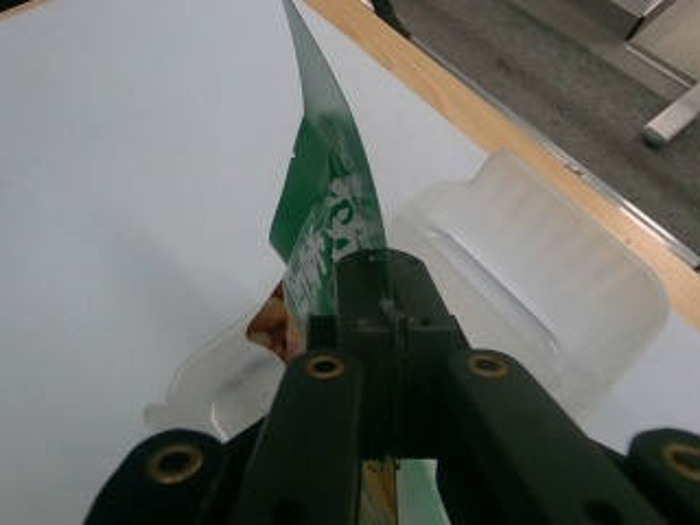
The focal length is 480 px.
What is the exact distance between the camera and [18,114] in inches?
14.66

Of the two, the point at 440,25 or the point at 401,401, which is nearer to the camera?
the point at 401,401

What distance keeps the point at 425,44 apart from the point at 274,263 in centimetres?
121.2

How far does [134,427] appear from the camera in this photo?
27.8cm

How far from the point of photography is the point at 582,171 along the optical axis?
3.904 feet

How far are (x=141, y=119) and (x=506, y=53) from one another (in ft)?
4.070

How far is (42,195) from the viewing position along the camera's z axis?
34.2cm

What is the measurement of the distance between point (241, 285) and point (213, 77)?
0.199m

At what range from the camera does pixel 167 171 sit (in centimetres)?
35.9

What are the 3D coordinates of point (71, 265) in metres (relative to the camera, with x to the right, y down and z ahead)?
(-0.192, 0.002, 0.319)

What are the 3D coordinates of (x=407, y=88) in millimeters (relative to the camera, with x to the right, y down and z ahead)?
(51, -152, 417)

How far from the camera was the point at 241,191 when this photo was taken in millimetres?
357

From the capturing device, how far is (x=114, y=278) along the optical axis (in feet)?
1.043

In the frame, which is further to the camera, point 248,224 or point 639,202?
point 639,202

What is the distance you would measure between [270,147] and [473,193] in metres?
0.165

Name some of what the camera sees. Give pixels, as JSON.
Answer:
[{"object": "clear container", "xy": [539, 296]}, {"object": "thin green bag", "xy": [329, 206]}]

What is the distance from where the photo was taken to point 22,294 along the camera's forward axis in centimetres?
30.8

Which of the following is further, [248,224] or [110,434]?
[248,224]
